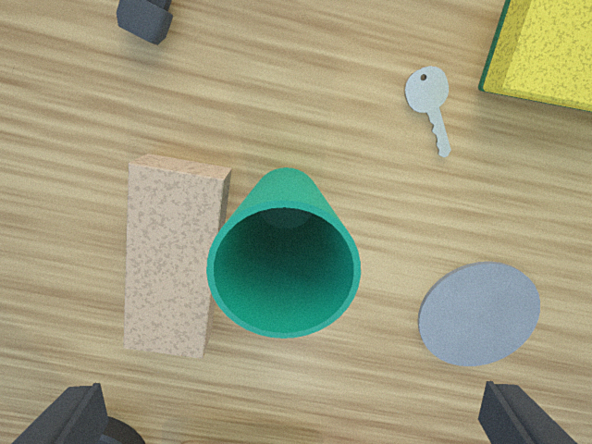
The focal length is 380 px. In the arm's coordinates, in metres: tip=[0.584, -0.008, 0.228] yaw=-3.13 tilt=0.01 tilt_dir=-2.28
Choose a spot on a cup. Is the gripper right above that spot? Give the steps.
Cup: at (284, 259)
Spot straight below the gripper: (291, 198)
Offset right in the image: about -0.004 m
Offset up in the image: about -0.026 m
Image right, in the arm's axes = (cos(yaw), sin(yaw)) = (cos(-3.13), sin(-3.13)) = (-1.000, -0.012)
Image up, in the arm's axes = (-sin(yaw), cos(yaw)) = (0.012, -1.000)
Move = offset right * image right + offset up * image up = -0.004 * (-1.000, -0.012) + (-0.026) * (0.012, -1.000) = (0.004, 0.026) m
New position = tip + move = (0.584, -0.008) + (0.004, 0.026) = (0.588, 0.018) m
Distance to move = sqrt(0.004^2 + 0.026^2) = 0.026 m
Lined up (within 0.02 m)? 0.026 >= 0.02, so no
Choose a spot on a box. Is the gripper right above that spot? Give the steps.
Box: at (171, 252)
Spot straight below the gripper: (291, 198)
Offset right in the image: about -0.076 m
Offset up in the image: about -0.027 m
Image right, in the arm's axes = (cos(yaw), sin(yaw)) = (cos(-3.13), sin(-3.13)) = (-1.000, -0.012)
Image up, in the arm's axes = (-sin(yaw), cos(yaw)) = (0.012, -1.000)
Move = offset right * image right + offset up * image up = -0.076 * (-1.000, -0.012) + (-0.027) * (0.012, -1.000) = (0.076, 0.028) m
New position = tip + move = (0.584, -0.008) + (0.076, 0.028) = (0.660, 0.020) m
Distance to move = sqrt(0.076^2 + 0.028^2) = 0.081 m
Lined up (within 0.02 m)? 0.081 >= 0.02, so no
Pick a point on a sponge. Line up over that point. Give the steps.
Sponge: at (542, 53)
Spot straight below the gripper: (291, 198)
Offset right in the image: about 0.133 m
Offset up in the image: about 0.089 m
Image right, in the arm's axes = (cos(yaw), sin(yaw)) = (cos(-3.13), sin(-3.13)) = (-1.000, -0.012)
Image up, in the arm's axes = (-sin(yaw), cos(yaw)) = (0.012, -1.000)
Move = offset right * image right + offset up * image up = 0.133 * (-1.000, -0.012) + 0.089 * (0.012, -1.000) = (-0.132, -0.091) m
New position = tip + move = (0.584, -0.008) + (-0.132, -0.091) = (0.452, -0.099) m
Distance to move = sqrt((-0.132)^2 + (-0.091)^2) = 0.160 m
Lined up to begin with (within 0.02 m)? 0.160 >= 0.02, so no
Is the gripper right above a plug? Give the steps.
Plug: at (145, 18)
Spot straight below the gripper: (291, 198)
Offset right in the image: about -0.080 m
Offset up in the image: about 0.106 m
Image right, in the arm's axes = (cos(yaw), sin(yaw)) = (cos(-3.13), sin(-3.13)) = (-1.000, -0.012)
Image up, in the arm's axes = (-sin(yaw), cos(yaw)) = (0.012, -1.000)
Move = offset right * image right + offset up * image up = -0.080 * (-1.000, -0.012) + 0.106 * (0.012, -1.000) = (0.081, -0.105) m
New position = tip + move = (0.584, -0.008) + (0.081, -0.105) = (0.665, -0.113) m
Distance to move = sqrt(0.081^2 + (-0.105)^2) = 0.133 m
Lined up (within 0.02 m)? 0.133 >= 0.02, so no
